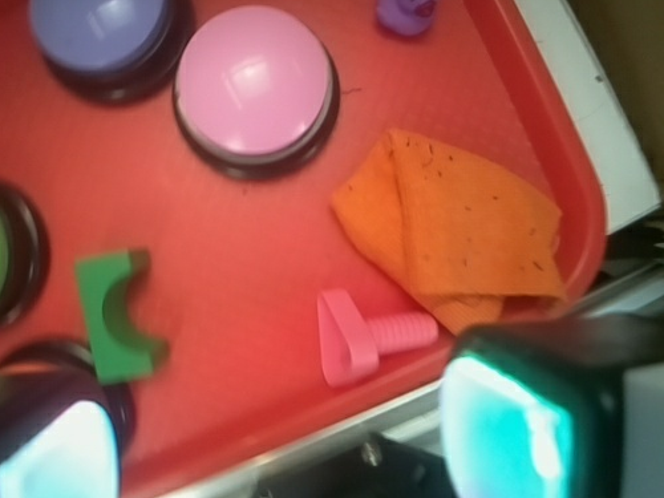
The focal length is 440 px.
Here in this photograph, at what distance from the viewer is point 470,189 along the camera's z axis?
0.753 ft

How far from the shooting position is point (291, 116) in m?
0.21

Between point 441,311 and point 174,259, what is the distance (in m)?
0.14

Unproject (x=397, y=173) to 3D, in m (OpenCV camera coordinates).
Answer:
(0.034, -0.039, 0.227)

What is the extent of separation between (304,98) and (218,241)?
90mm

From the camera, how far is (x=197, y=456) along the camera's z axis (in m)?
0.23

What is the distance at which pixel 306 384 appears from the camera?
9.54 inches

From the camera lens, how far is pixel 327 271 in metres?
0.24

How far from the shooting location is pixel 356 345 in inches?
8.38

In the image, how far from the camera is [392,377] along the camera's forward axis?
9.03 inches

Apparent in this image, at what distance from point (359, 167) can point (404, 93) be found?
2.12 inches

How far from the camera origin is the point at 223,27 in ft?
0.68

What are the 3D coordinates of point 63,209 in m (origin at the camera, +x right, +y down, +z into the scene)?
(-0.153, -0.023, 0.232)

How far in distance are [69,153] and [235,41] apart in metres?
0.12

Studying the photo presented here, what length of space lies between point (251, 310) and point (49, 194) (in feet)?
0.44

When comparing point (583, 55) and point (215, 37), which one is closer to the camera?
point (215, 37)

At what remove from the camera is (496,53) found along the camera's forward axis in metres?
0.25

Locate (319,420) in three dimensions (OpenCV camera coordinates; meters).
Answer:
(-0.006, 0.089, 0.228)

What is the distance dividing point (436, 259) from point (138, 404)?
0.590ft
